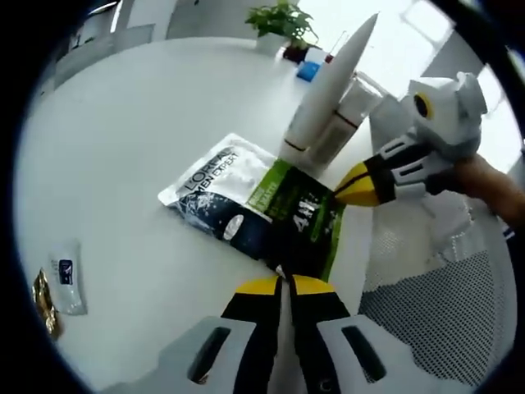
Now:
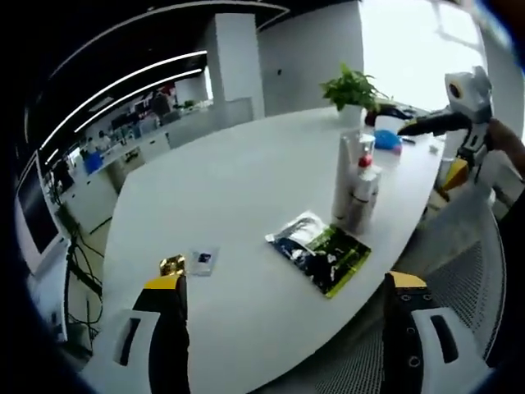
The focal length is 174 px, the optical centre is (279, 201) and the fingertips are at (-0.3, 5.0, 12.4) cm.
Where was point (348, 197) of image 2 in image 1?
[327, 117]
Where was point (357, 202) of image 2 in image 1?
[342, 125]
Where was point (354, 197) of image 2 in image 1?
[342, 117]
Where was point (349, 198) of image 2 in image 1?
[328, 119]
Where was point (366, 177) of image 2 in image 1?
[367, 90]
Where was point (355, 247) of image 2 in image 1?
[324, 196]
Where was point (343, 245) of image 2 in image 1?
[307, 196]
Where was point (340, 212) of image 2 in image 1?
[307, 139]
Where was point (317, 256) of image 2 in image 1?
[277, 223]
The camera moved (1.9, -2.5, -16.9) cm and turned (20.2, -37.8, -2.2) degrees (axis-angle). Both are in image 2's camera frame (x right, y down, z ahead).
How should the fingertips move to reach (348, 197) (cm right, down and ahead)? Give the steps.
Same point in image 1: (327, 117)
Lens distortion: large, but it has little effect on this depth
Corrected for the turn = (327, 117) rotated by (-20.2, 37.8, 2.2) degrees = (494, 166)
Disparity in x = 494 − 348 = 146 px
Pixels from centre = 494 − 279 = 215 px
Depth = (focal length × move right − pixels from centre × move ahead) / disparity = (174 × 1.9 − 215 × (-16.9)) / 146 = (330.6 − (-3633.5)) / 146 = 3964.1 / 146 = 27.2 cm
Right of the camera ≈ 11.3 cm
Down from the camera ≈ -0.7 cm
From the fingertips = (right, down, depth) − fingertips = (11.3, -0.7, 27.2) − (-0.3, 5.0, 12.4) = (11.6, -5.7, 14.8) cm
Between the fingers? no
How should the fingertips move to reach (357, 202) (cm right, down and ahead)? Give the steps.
Same point in image 1: (342, 125)
Lens distortion: large, but it has little effect on this depth
Corrected for the turn = (342, 125) rotated by (-20.2, 37.8, 2.2) degrees = (532, 173)
Disparity in x = 532 − 357 = 175 px
Pixels from centre = 532 − 279 = 253 px
Depth = (focal length × move right − pixels from centre × move ahead) / disparity = (174 × 1.9 − 253 × (-16.9)) / 175 = (330.6 − (-4275.7)) / 175 = 4606.3 / 175 = 26.3 cm
Right of the camera ≈ 12.6 cm
Down from the camera ≈ 0.1 cm
From the fingertips = (right, down, depth) − fingertips = (12.6, 0.1, 26.3) − (-0.3, 5.0, 12.4) = (12.9, -4.9, 13.9) cm
Between the fingers? no
